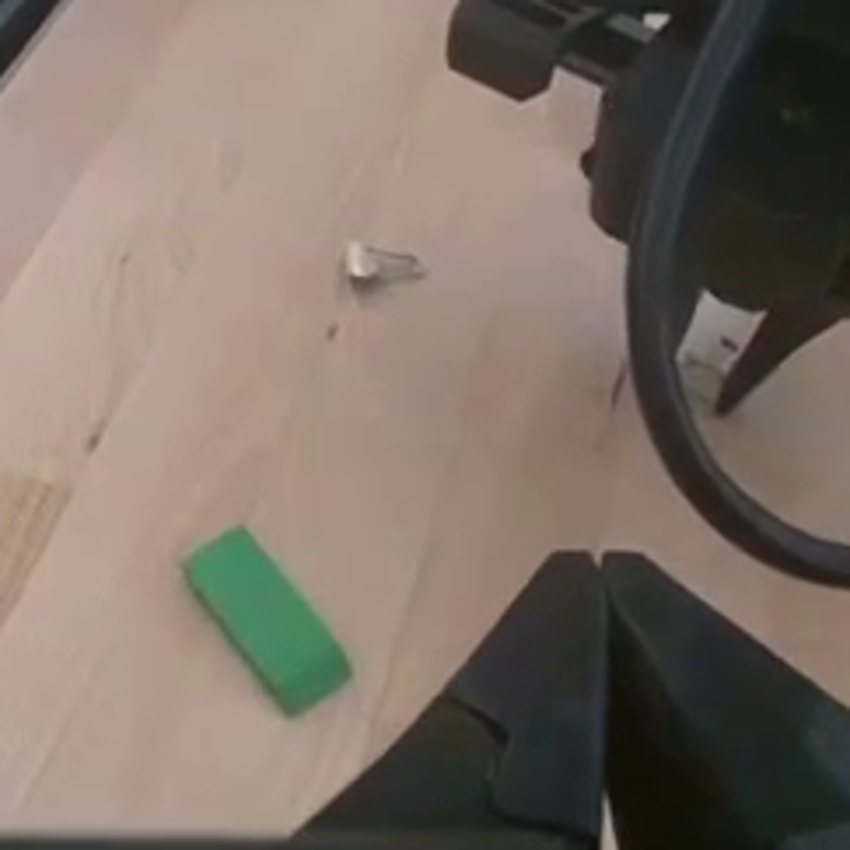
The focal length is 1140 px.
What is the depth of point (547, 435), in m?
0.329
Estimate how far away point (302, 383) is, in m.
0.331
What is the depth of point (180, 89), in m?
0.401
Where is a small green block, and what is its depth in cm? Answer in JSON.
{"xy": [278, 634], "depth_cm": 27.9}
